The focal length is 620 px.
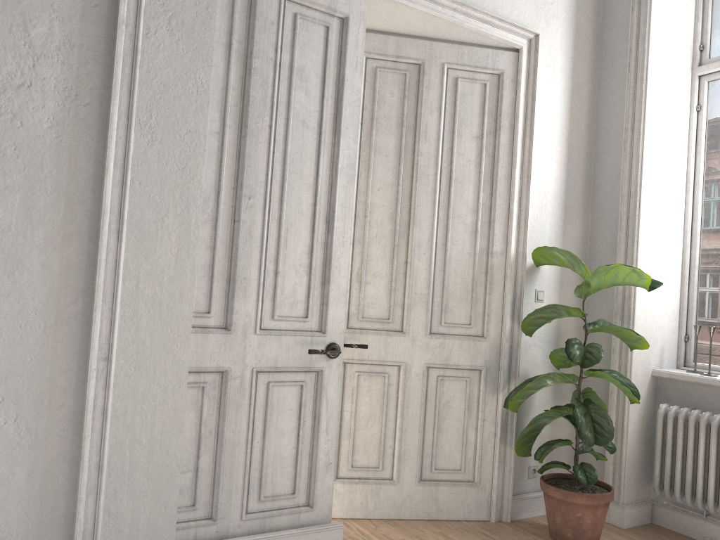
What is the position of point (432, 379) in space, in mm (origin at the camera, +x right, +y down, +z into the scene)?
(422, 609, 3653)

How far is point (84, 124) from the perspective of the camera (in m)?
2.48

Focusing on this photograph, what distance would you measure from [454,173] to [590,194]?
1.03 meters

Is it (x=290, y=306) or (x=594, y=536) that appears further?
(x=594, y=536)

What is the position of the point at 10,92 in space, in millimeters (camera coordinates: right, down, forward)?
(-1313, -688, 2346)

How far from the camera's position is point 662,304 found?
3.91 metres

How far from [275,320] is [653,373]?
2.41m

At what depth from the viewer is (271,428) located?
296 centimetres

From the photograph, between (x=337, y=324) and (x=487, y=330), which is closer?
(x=337, y=324)

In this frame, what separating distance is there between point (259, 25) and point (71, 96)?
92cm

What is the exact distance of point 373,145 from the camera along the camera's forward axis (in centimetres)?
362

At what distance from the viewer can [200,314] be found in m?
2.76

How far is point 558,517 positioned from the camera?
3370 millimetres

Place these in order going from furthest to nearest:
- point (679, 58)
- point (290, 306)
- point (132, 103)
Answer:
point (679, 58) > point (290, 306) > point (132, 103)

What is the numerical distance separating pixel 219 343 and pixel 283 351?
32 centimetres

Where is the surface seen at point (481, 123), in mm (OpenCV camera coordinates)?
(731, -911, 3736)

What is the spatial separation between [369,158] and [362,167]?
68 millimetres

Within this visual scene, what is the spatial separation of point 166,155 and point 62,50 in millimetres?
545

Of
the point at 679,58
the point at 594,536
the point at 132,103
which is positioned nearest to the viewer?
the point at 132,103

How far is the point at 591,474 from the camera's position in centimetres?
331

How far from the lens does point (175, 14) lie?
2668 mm

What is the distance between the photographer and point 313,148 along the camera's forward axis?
3.07m

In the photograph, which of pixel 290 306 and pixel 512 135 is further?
pixel 512 135
